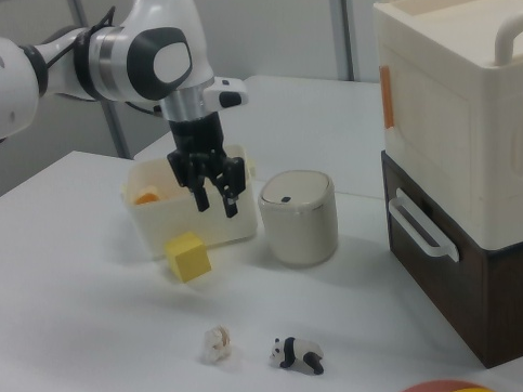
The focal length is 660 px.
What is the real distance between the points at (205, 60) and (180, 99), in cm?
6.7
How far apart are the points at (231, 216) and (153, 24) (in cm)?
32.6
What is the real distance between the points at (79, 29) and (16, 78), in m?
0.254
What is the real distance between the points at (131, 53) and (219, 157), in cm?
22.7
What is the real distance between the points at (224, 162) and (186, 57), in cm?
18.0
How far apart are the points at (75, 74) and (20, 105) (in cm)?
21.7
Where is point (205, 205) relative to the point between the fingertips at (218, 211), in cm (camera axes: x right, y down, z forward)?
-2.4, -1.1, 1.3
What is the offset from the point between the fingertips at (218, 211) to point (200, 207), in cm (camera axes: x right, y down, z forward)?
-2.9, -0.7, 0.5
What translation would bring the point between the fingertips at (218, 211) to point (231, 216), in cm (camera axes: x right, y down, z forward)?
2.5, 0.8, -2.5
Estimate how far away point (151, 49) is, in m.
0.822
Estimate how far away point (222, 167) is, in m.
1.021
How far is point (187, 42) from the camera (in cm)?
89.6
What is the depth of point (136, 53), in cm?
81.5
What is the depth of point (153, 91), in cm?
84.3
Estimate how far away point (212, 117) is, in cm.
97.6
